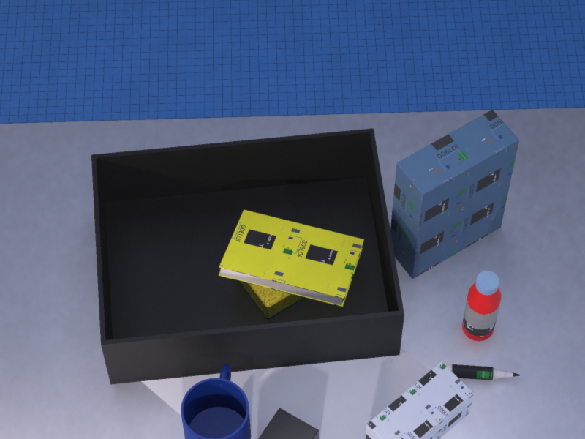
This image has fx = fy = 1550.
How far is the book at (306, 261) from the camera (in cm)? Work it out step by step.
Physical span ~ 17.7 cm
Edges: (230, 242), (353, 273)
Apparent span = sqrt((353 - 230)**2 + (273 - 242)**2) = 127 px
Depth = focal length * physical span / apparent span = 1550 * 17.7 / 127 = 216.0 cm
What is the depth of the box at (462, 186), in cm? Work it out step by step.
Physical span ~ 20.6 cm
Edges: (390, 229), (515, 156)
Apparent span = sqrt((515 - 390)**2 + (229 - 156)**2) = 145 px
Depth = focal length * physical span / apparent span = 1550 * 20.6 / 145 = 220.2 cm
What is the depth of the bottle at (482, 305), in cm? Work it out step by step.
Physical span ~ 4.3 cm
Edges: (467, 302), (498, 309)
Apparent span = sqrt((498 - 467)**2 + (309 - 302)**2) = 32 px
Depth = focal length * physical span / apparent span = 1550 * 4.3 / 32 = 208.3 cm
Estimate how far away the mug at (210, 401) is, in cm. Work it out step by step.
Physical span ~ 8.5 cm
Edges: (182, 401), (247, 401)
Apparent span = 247 - 182 = 65 px
Depth = focal length * physical span / apparent span = 1550 * 8.5 / 65 = 202.7 cm
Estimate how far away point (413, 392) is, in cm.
204.7
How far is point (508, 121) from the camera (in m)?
2.354
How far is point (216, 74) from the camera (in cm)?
321.4
